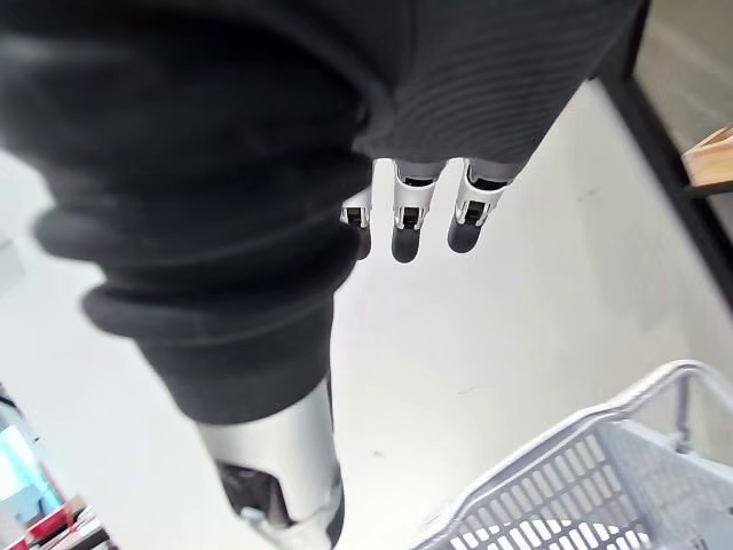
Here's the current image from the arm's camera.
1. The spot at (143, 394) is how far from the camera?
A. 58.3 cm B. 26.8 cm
A. 58.3 cm
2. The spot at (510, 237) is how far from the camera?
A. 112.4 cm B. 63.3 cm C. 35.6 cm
B. 63.3 cm
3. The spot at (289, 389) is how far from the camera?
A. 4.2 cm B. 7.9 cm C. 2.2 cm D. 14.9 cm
B. 7.9 cm
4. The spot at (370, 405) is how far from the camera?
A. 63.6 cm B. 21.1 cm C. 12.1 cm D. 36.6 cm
A. 63.6 cm
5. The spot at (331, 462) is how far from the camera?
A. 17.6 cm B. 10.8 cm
B. 10.8 cm
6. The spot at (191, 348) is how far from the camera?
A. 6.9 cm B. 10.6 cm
A. 6.9 cm
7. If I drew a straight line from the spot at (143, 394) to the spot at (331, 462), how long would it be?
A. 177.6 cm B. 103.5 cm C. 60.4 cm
C. 60.4 cm
